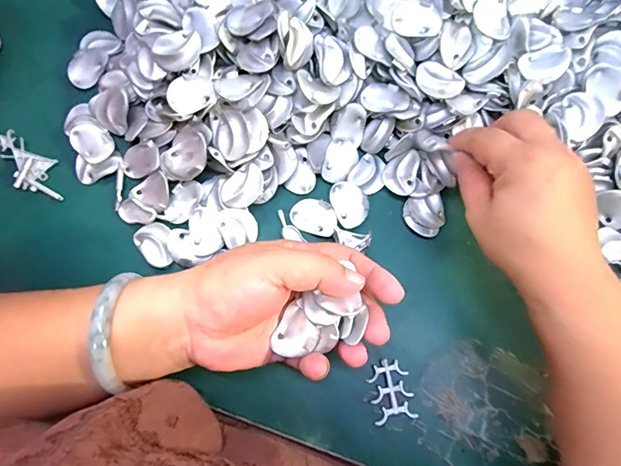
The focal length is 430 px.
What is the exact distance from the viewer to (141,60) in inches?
12.03

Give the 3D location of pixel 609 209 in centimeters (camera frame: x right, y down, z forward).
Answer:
(22.2, -1.7, 31.9)

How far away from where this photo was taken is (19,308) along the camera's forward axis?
23.5 centimetres

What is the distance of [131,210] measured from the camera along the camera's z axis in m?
0.311

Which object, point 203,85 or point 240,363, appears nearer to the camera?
point 240,363

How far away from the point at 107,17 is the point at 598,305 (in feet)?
1.327

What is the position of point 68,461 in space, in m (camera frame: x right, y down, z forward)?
(-0.096, 0.090, 0.167)

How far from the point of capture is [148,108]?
1.018ft

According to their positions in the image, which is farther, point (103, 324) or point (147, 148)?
point (147, 148)

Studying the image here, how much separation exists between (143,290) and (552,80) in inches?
12.34

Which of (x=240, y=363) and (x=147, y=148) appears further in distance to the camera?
(x=147, y=148)

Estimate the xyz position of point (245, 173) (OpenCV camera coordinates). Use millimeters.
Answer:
(-47, -43, 306)

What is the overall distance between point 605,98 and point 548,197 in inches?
5.23

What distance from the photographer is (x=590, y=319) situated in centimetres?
22.3

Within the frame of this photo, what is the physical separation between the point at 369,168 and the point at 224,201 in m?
0.111

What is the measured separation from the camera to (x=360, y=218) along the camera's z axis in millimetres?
319

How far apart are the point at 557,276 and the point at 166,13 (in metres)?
0.316

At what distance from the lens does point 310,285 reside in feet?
0.740

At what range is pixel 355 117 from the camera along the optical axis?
0.322 meters

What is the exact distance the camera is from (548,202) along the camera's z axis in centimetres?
23.0

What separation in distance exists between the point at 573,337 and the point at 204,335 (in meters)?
0.194
